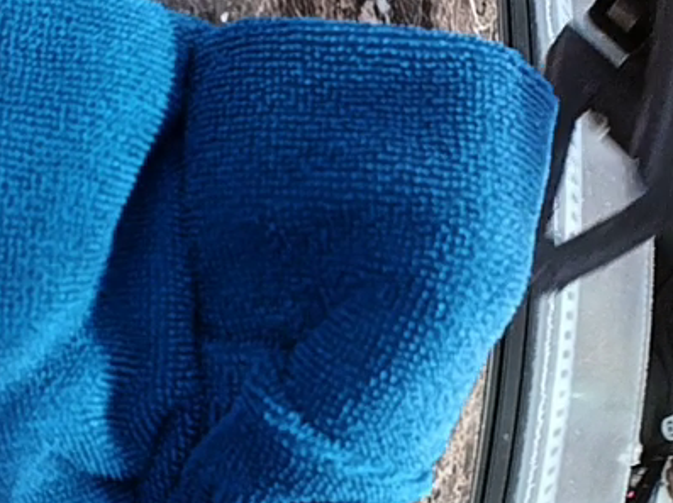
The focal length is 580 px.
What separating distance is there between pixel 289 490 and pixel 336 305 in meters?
0.027

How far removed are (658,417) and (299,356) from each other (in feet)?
3.009

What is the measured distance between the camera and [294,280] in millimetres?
82

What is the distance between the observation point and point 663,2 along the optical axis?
76 millimetres

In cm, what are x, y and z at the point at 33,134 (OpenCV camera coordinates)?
(-4.1, -1.6, 7.0)

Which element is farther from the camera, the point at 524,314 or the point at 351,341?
the point at 524,314

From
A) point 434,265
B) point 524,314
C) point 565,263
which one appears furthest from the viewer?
point 524,314

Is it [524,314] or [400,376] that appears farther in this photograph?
[524,314]

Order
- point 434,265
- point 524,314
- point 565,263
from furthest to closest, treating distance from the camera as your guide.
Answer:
1. point 524,314
2. point 565,263
3. point 434,265

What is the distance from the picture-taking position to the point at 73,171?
7.5 centimetres

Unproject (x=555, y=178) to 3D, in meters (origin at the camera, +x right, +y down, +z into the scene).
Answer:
(0.057, -0.018, 0.143)

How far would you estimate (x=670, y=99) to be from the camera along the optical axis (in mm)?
73

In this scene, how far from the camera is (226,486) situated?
0.077 m

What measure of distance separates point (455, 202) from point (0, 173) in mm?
60

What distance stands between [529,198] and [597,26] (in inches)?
4.39

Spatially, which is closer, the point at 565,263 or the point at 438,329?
the point at 438,329

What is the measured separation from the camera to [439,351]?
0.252 feet

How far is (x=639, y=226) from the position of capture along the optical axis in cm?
14.1

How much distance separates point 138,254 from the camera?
8.8 centimetres

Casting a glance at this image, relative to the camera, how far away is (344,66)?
78mm

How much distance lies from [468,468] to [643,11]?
0.557ft

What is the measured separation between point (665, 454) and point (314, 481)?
917mm

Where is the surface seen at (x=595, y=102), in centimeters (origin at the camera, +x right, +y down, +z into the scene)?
(7.4, -4.1, 15.1)
